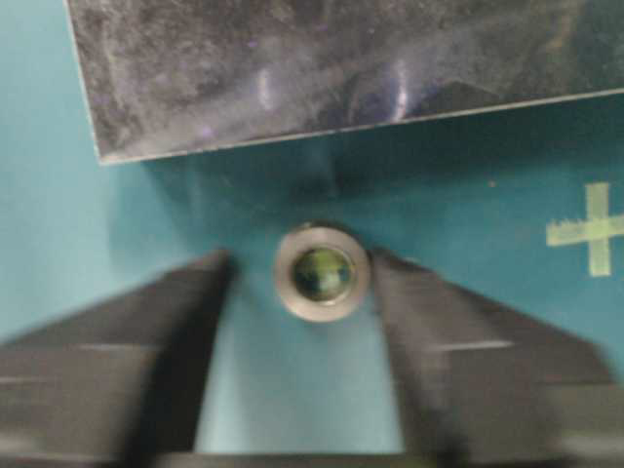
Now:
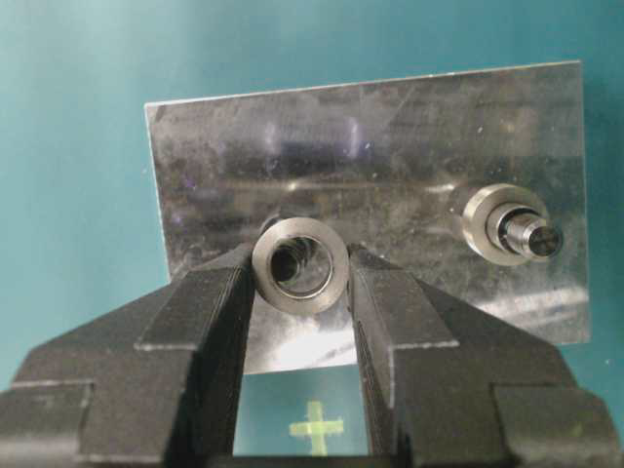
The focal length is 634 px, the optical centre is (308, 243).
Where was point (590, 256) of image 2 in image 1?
out of view
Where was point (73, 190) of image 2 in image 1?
out of view
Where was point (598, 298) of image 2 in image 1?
out of view
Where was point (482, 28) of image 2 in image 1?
out of view
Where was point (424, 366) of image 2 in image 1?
on the gripper
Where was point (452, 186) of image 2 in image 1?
out of view
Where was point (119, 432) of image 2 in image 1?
on the gripper
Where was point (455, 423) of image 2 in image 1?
on the gripper
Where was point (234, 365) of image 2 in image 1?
on the gripper
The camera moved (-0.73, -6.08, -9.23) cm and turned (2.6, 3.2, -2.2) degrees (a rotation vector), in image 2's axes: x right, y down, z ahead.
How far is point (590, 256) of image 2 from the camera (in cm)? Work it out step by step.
Same point in image 1: out of view, so can't triangulate
Depth by eye ≈ 24.6 cm
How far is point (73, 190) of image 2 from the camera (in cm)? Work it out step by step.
Same point in image 1: out of view, so can't triangulate
Depth by eye ≈ 23.4 cm
